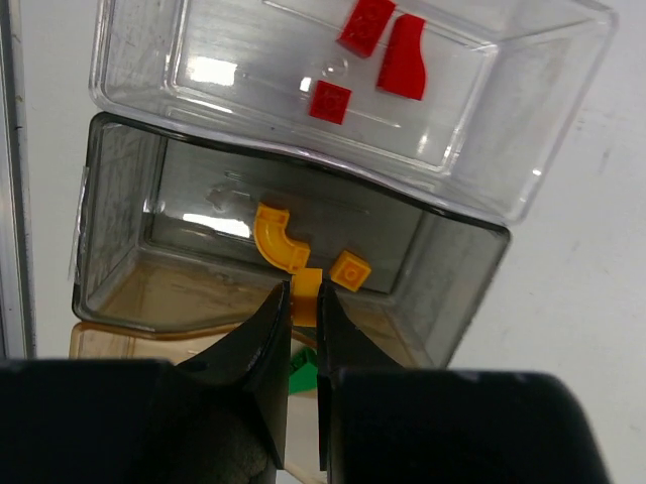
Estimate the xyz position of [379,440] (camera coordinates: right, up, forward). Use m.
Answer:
(0.005, -0.016, 0.033)

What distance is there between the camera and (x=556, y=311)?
258mm

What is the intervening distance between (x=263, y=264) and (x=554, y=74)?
18.1 cm

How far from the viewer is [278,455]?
0.366 feet

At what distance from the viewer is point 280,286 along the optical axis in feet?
0.456

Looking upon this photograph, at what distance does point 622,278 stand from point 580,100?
0.407 ft

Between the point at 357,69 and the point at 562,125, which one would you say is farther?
the point at 562,125

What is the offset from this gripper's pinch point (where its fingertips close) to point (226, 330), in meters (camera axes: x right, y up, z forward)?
(-0.035, -0.020, 0.022)

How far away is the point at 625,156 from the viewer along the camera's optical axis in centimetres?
22.1

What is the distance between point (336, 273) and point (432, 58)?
11.8 cm

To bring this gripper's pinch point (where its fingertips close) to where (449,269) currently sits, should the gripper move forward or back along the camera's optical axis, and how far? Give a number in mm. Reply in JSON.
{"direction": "forward", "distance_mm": 44}

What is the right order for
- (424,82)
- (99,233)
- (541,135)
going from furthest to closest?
1. (541,135)
2. (424,82)
3. (99,233)

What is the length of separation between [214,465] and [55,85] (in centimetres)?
19.0

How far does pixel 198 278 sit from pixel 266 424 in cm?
12.6

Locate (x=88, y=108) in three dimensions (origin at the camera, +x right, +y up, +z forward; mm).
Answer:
(-109, 64, 183)

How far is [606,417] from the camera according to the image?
302 millimetres

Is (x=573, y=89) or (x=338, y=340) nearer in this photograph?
(x=338, y=340)

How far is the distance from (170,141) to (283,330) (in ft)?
0.394

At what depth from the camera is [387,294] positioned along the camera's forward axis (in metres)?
0.237

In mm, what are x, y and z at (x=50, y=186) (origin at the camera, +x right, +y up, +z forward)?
(-135, 29, 195)

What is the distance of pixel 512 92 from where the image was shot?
0.200m

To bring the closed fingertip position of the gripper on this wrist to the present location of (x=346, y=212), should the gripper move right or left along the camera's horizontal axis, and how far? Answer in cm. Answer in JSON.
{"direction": "right", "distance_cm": 1.9}

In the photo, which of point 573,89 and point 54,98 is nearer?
point 54,98

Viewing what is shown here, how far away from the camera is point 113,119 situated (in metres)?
0.125

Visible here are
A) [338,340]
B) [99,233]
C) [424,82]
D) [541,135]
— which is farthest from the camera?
[541,135]

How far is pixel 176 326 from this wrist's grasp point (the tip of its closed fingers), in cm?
5.8

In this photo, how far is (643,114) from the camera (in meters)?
0.213
